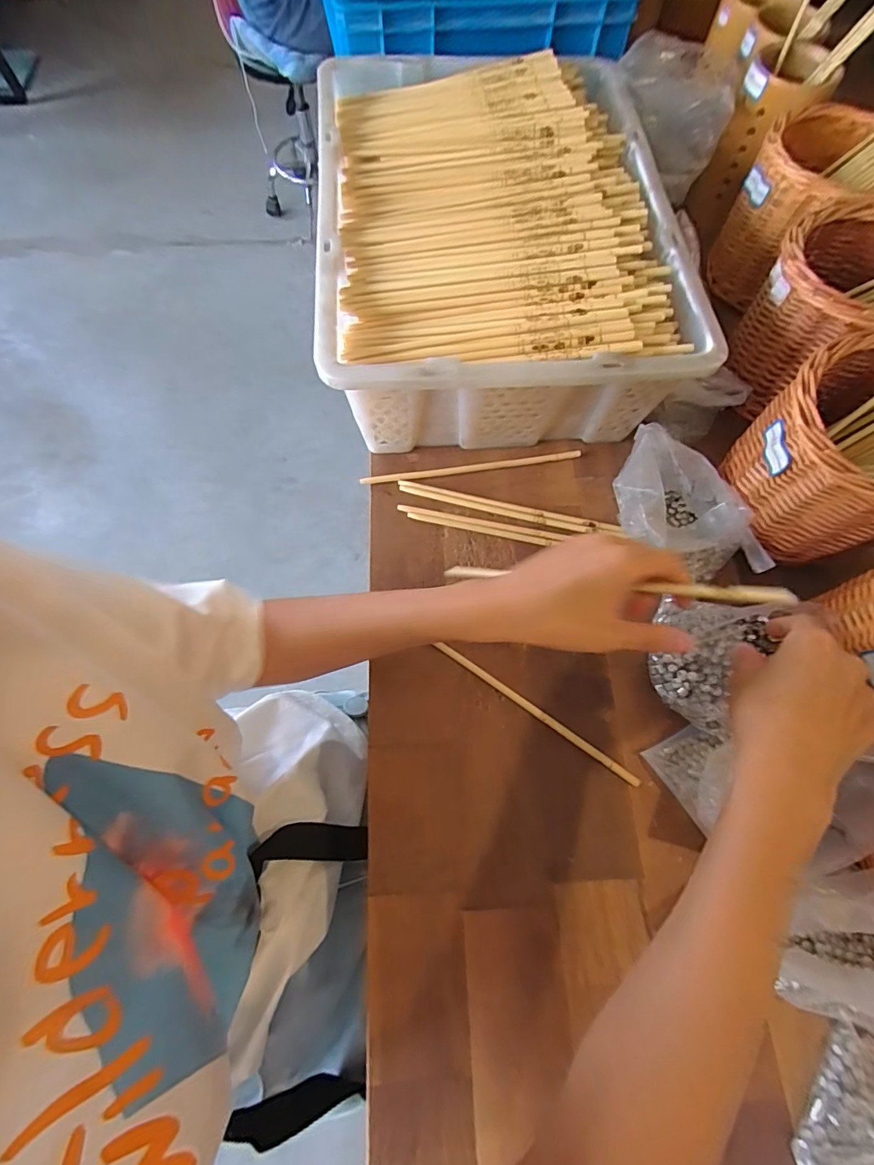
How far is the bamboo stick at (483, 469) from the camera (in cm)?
51.2
